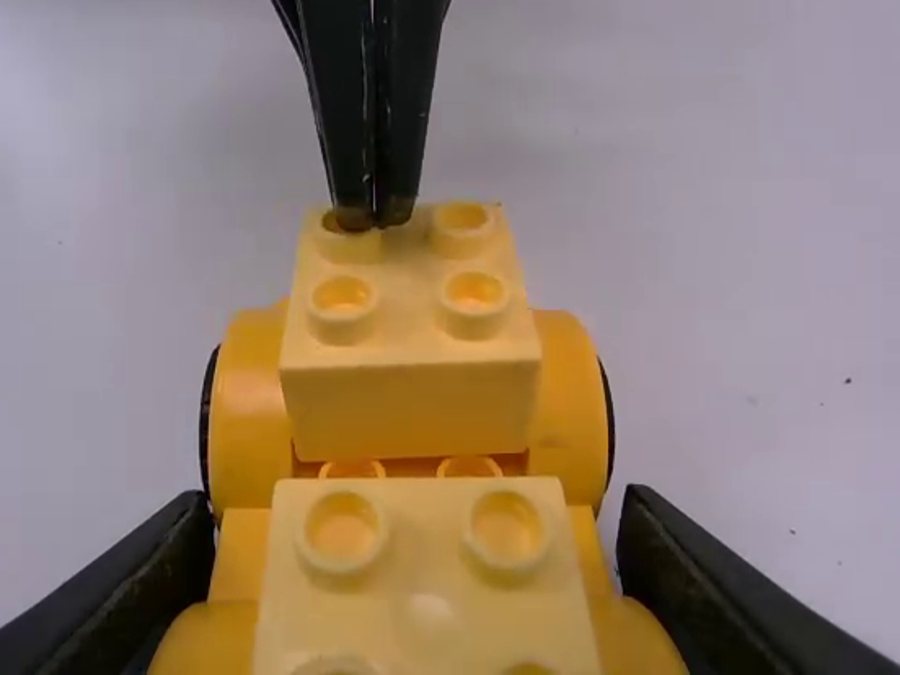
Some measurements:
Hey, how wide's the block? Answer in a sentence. The breadth of the block is about 32 millimeters.
